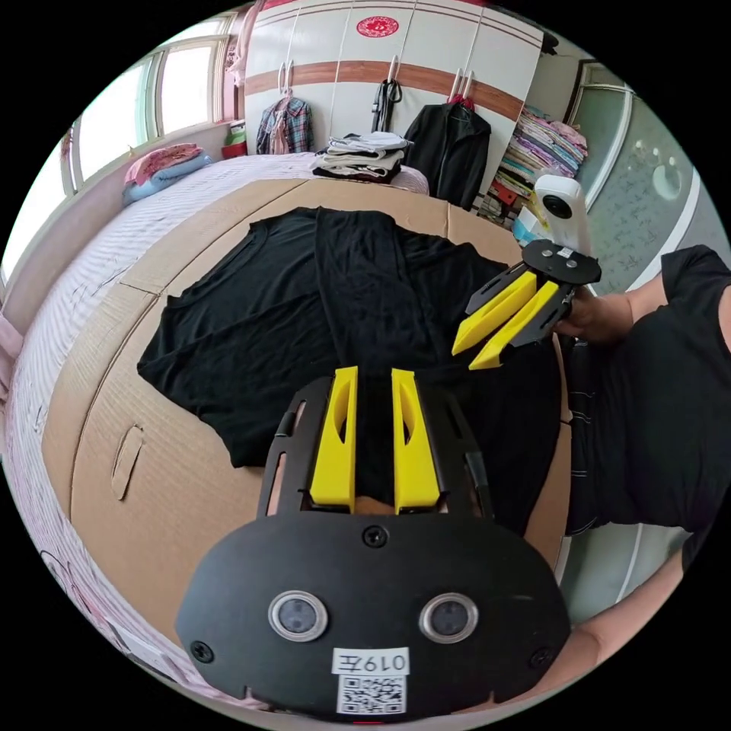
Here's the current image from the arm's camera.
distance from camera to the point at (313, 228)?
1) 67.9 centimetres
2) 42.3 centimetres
2)
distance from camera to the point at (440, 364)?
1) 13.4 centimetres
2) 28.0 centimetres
2)
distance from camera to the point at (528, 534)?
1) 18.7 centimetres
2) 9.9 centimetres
1)
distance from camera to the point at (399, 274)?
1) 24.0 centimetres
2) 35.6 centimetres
2)
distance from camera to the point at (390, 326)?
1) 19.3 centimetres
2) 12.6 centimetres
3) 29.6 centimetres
3)
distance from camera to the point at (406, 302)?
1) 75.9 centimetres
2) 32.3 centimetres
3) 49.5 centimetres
2)
